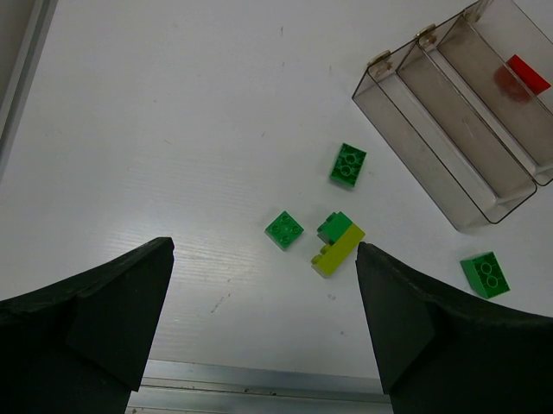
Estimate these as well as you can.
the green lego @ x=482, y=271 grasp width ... 3.9 cm
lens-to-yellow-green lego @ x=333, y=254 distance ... 36.6 cm
